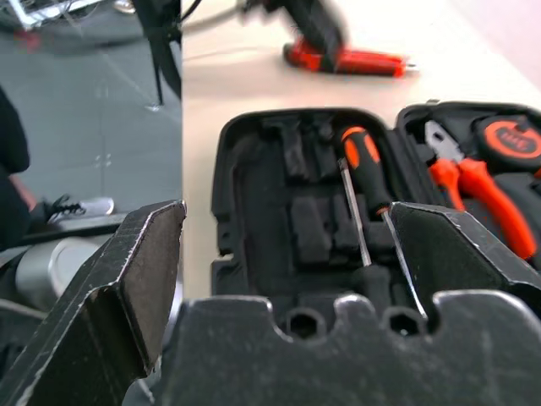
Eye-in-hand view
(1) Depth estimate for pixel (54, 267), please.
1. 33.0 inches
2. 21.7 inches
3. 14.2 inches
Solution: 3.
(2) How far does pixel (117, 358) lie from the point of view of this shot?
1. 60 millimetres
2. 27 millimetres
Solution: 1.
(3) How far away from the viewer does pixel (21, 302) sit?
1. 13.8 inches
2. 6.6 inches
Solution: 1.
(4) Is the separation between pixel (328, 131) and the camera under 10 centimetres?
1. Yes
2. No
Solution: 2.
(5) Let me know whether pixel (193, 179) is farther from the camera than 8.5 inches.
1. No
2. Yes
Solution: 2.
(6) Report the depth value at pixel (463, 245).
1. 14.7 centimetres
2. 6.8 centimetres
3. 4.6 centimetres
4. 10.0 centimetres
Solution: 2.
